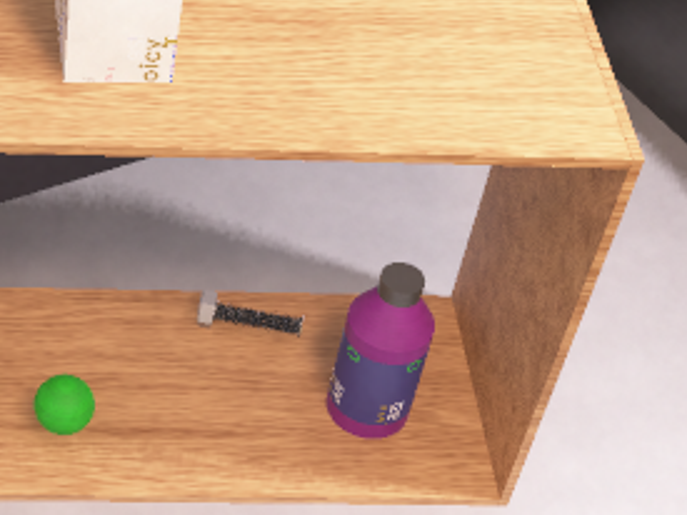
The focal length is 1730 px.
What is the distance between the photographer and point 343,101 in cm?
100.7

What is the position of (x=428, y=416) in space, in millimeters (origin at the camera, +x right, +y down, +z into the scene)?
(61, 115, 1268)

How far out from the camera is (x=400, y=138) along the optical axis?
3.250ft

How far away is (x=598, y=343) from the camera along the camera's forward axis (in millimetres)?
1360

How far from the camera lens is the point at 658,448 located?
4.239 feet

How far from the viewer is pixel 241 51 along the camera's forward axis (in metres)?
1.026

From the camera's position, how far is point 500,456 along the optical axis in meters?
1.224

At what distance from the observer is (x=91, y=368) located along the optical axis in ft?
4.085

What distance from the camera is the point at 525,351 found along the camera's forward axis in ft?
3.870
